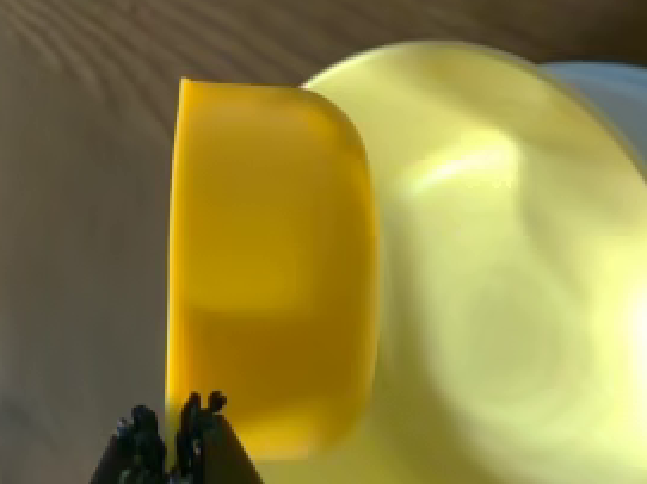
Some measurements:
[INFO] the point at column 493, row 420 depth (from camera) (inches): 8
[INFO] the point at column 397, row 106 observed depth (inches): 7
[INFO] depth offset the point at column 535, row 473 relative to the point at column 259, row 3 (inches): -6
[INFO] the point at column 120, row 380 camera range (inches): 15
